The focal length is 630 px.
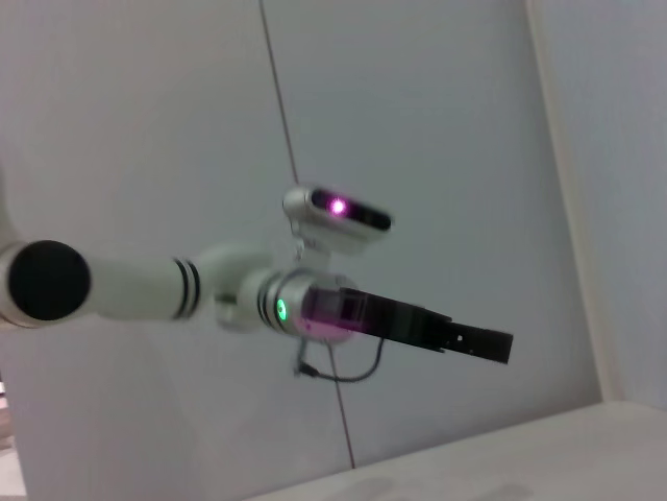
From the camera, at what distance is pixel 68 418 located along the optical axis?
2.432 ft

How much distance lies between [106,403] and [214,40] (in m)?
0.45

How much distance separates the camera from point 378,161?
83.2cm

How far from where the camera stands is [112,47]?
74.5 centimetres

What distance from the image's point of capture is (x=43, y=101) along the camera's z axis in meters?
0.73

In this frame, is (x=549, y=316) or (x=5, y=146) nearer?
(x=5, y=146)

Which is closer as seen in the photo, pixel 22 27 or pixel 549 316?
pixel 22 27

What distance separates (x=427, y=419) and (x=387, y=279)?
0.20 meters

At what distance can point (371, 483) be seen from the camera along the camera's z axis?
2.442 ft

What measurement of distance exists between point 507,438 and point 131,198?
55.7 cm

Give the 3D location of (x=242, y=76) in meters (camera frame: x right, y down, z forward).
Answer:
(-0.121, -0.217, 0.784)

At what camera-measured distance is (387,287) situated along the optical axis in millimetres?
843

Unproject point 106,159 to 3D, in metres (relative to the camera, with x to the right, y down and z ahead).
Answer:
(-0.275, -0.109, 0.748)

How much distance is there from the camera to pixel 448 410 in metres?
0.87

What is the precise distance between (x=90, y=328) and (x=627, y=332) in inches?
27.18

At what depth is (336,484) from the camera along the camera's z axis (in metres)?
0.76

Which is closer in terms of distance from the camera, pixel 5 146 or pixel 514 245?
pixel 5 146

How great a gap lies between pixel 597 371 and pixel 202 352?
0.56 m

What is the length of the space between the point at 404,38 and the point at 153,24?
1.038ft

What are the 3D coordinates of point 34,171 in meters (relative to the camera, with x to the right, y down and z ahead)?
(-0.349, -0.092, 0.729)

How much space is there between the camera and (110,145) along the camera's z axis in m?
0.75
